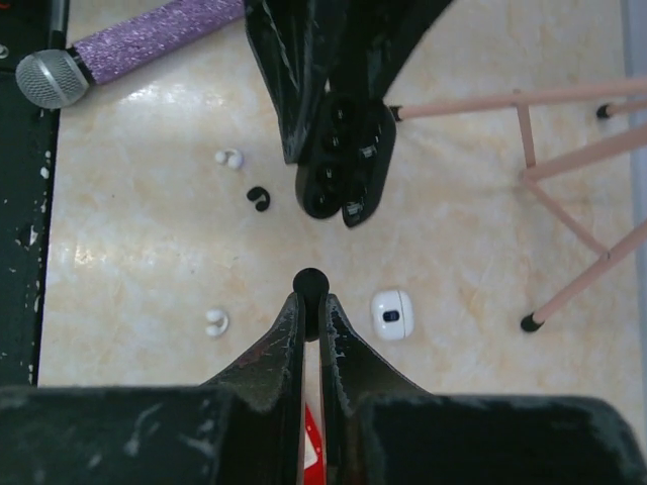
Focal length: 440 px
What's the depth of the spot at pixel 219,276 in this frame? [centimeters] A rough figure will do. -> Around 45 cm.
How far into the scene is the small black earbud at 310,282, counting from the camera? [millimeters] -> Around 149 mm.
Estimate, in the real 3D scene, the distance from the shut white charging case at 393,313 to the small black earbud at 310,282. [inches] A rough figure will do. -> Around 13 in.
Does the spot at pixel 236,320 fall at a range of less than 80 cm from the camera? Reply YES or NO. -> YES.
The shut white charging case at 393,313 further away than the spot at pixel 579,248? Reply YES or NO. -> NO.
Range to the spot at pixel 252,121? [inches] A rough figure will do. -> Around 19 in.
